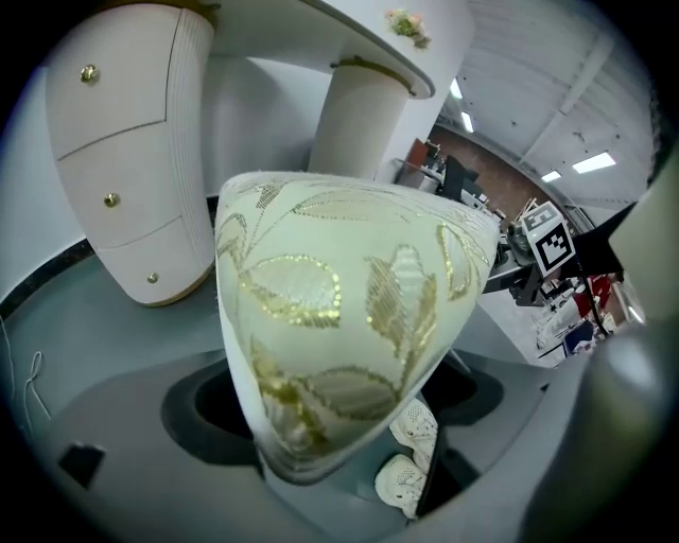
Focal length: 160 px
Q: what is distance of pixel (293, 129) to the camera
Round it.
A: Around 47 centimeters.
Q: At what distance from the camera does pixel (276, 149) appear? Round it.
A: Around 49 centimeters.
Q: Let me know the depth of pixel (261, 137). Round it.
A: Around 43 centimeters.
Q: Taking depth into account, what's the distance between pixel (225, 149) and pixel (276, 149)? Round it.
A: Around 18 centimeters.
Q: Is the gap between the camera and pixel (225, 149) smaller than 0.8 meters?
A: Yes.
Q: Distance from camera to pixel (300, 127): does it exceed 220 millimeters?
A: Yes.
